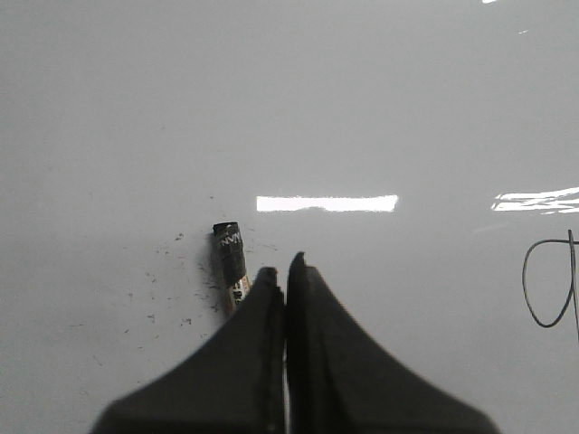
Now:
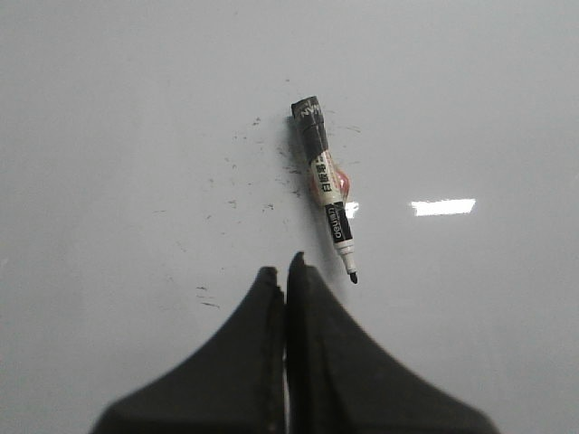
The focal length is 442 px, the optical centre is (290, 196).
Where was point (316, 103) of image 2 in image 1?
[236, 231]
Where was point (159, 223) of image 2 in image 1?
[75, 337]
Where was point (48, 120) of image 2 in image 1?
out of view
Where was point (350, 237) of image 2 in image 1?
hidden
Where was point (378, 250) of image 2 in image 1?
hidden
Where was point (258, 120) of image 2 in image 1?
[180, 236]
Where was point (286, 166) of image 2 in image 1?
[206, 282]
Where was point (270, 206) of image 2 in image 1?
[189, 320]
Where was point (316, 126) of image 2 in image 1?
[235, 255]
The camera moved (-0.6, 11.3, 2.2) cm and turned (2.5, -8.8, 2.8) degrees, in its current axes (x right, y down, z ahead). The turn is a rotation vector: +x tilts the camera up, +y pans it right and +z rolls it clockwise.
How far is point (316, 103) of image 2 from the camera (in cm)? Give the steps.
Match in image 1: (236, 231)
Lens distortion: small
Corrected for the turn = (236, 231) rotated by (-2.5, 8.8, -2.8) degrees = (306, 251)
Parallax in y = 251 − 103 = 148 px
Pixels from centre = 251 − 196 = 55 px
Depth = (focal length × move down − pixels from centre × move ahead) / parallax = (442 × 11.3 − 55 × 2.2) / 148 = (4994.6 − 121) / 148 = 4873.6 / 148 = 32.9 cm
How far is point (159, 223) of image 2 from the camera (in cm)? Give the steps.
Match in image 1: (75, 337)
Lens distortion: small
Corrected for the turn = (75, 337) rotated by (-2.5, 8.8, -2.8) degrees = (158, 358)
Parallax in y = 358 − 223 = 135 px
Pixels from centre = 358 − 196 = 162 px
Depth = (focal length × move down − pixels from centre × move ahead) / parallax = (442 × 11.3 − 162 × 2.2) / 135 = (4994.6 − 356.4) / 135 = 4638.2 / 135 = 34.4 cm
